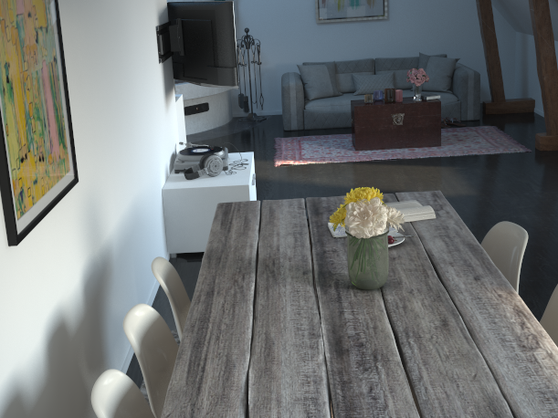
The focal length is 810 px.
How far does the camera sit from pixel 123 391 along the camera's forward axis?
239cm

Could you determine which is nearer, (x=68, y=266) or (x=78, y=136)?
(x=68, y=266)

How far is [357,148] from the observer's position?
8.73 meters

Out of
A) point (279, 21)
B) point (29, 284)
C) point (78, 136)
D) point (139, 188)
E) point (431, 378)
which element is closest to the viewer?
point (431, 378)

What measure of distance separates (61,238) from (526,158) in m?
5.94

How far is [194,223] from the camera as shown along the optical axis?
5.64 metres

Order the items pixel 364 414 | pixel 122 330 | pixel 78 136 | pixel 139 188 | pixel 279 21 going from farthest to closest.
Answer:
pixel 279 21 > pixel 139 188 > pixel 122 330 > pixel 78 136 > pixel 364 414

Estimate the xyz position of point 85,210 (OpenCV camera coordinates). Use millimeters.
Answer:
(-830, 6, 3453)

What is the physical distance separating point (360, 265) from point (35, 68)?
1.31m

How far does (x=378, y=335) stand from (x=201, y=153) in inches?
146

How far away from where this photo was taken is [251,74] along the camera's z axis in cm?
1115

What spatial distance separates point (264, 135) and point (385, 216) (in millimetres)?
7220

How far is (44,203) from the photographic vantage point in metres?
2.80

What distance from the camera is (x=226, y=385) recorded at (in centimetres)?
228

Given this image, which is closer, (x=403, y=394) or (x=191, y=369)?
(x=403, y=394)

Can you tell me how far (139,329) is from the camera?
276 cm

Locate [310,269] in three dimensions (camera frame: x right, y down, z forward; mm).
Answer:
(119, 233, 3128)

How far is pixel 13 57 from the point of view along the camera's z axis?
2.53 metres

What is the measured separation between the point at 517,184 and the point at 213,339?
5.09 metres

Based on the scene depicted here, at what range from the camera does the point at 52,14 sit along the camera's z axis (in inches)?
118

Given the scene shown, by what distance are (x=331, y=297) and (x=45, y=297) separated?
100 centimetres

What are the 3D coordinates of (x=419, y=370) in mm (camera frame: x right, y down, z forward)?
(397, 455, 2311)

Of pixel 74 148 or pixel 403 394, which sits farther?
pixel 74 148
